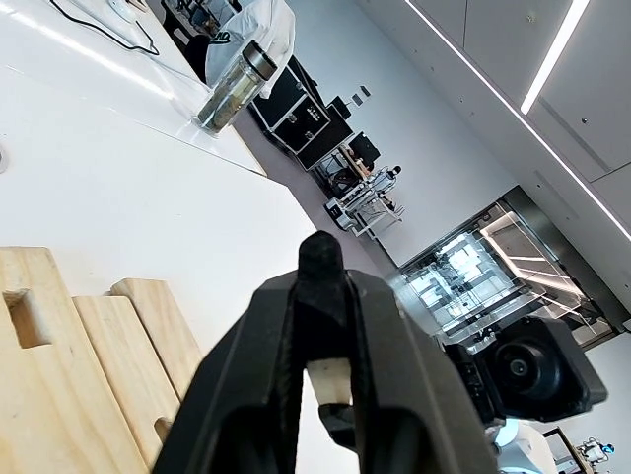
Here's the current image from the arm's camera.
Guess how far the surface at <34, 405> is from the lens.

141 mm

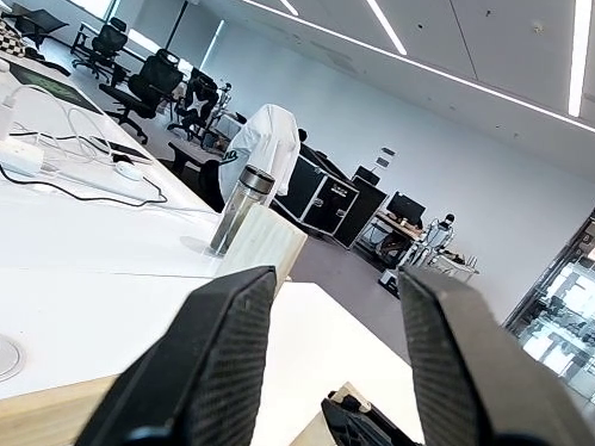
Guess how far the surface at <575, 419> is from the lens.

45 mm

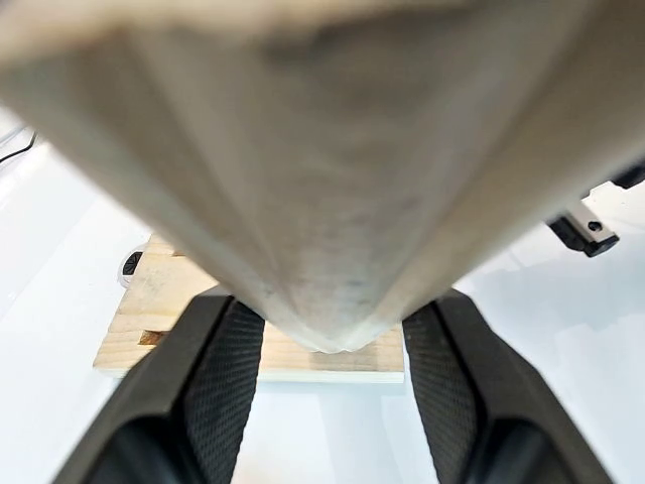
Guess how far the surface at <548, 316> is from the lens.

218 mm

